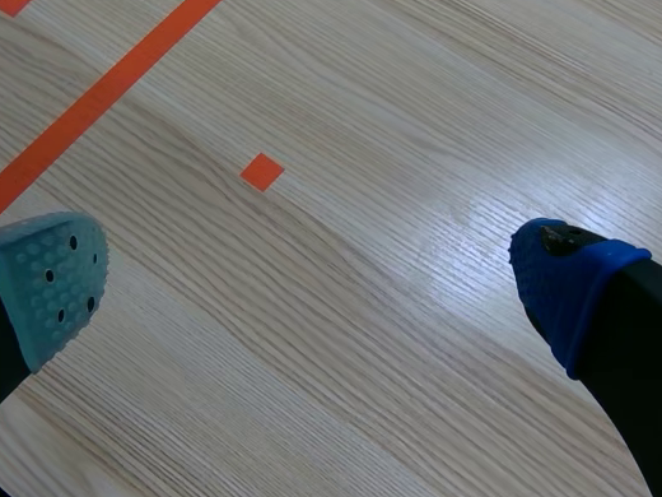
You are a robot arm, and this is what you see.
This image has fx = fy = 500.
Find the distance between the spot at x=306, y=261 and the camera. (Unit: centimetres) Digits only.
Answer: 29.0
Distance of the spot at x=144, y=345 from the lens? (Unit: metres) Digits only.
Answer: 0.275
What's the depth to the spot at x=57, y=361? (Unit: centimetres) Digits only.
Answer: 27.2
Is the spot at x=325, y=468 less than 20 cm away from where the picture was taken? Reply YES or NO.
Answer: NO.
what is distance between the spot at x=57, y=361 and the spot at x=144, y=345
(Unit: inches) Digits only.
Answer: 1.8
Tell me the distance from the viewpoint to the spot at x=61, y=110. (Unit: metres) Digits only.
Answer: 0.315
